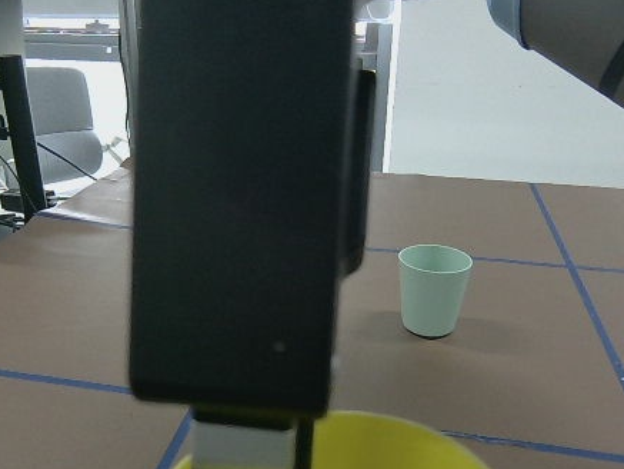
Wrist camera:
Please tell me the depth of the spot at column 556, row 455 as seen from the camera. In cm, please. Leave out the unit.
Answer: 55.8
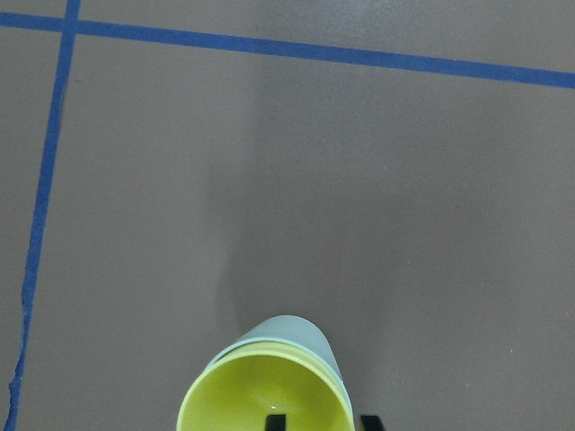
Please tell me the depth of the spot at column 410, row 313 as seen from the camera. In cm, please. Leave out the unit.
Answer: 27.8
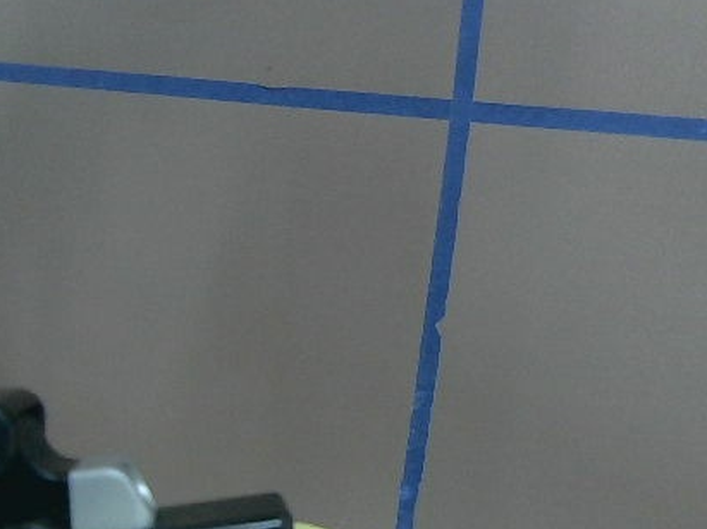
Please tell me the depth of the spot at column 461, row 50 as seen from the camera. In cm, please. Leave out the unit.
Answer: 37.7
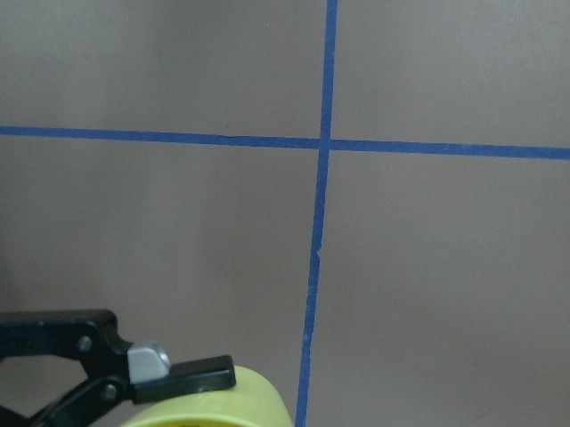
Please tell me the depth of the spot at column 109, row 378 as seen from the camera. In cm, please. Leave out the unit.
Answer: 14.6
